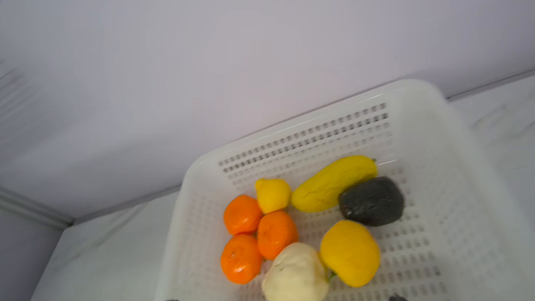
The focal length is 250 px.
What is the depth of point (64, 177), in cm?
55.3
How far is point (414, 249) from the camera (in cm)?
28.9
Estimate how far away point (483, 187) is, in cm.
20.0
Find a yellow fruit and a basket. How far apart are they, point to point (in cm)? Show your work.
Yellow fruit: at (349, 252), depth ~ 25.7 cm
Basket: at (462, 261), depth ~ 24.6 cm
Offset in the image plane ~ 10.9 cm
Depth offset = 25.7 - 24.6 = 1.1 cm
Total distance = sqrt(offset in the image plane**2 + depth offset**2) = sqrt(10.9**2 + 1.1**2) = 11.0 cm
